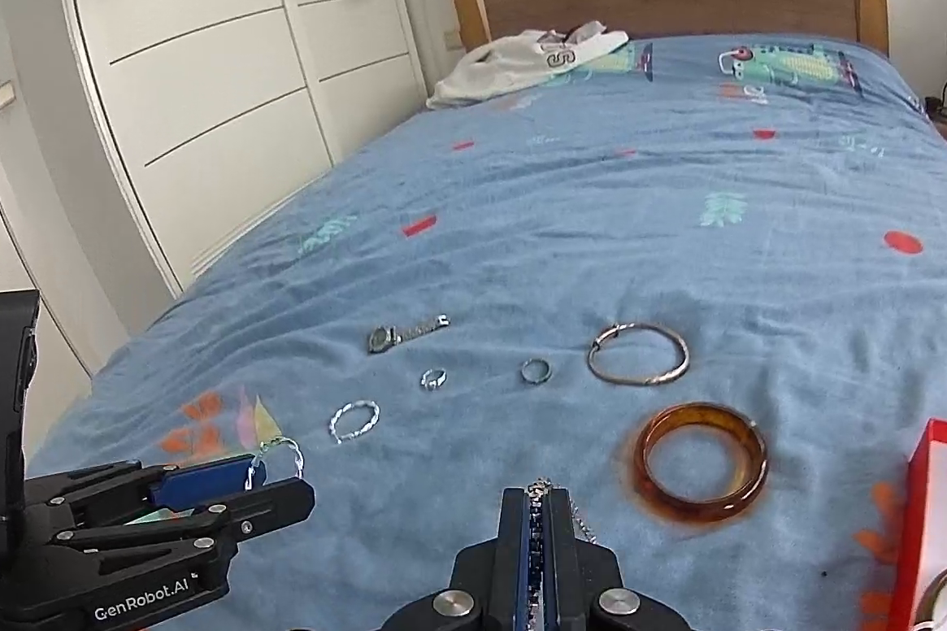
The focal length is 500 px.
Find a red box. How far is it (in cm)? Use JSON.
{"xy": [922, 527], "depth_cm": 17.0}
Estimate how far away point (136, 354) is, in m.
0.58
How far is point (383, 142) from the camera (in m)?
1.14
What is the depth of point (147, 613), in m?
0.10
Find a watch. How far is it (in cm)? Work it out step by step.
Pixel: (400, 334)
Opposite edges: (367, 345), (445, 314)
Size in pixels = √((445 − 367)² + (345 − 314)²) = 84 px
Real size ≈ 7.3 cm
Distance from the camera = focal length × real size ÷ size in pixels = 500 × 7.3 ÷ 84 = 43.5 cm
